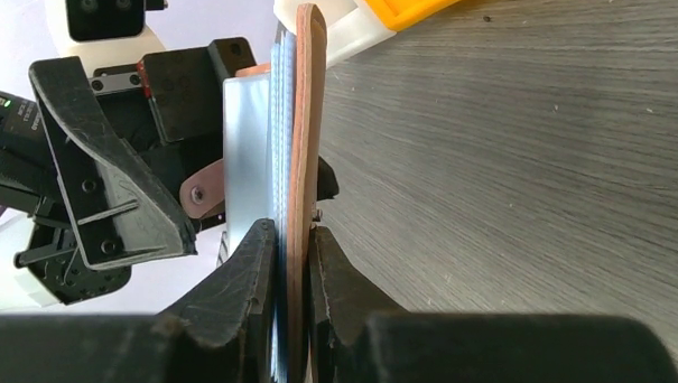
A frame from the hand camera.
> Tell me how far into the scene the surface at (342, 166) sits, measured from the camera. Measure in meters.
0.434
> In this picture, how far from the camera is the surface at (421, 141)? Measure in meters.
0.328
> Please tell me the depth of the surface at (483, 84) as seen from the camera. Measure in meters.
0.280
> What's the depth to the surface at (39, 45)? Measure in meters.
0.624
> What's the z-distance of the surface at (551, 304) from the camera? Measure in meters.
0.225
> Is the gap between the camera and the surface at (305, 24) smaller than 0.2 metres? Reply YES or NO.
YES.
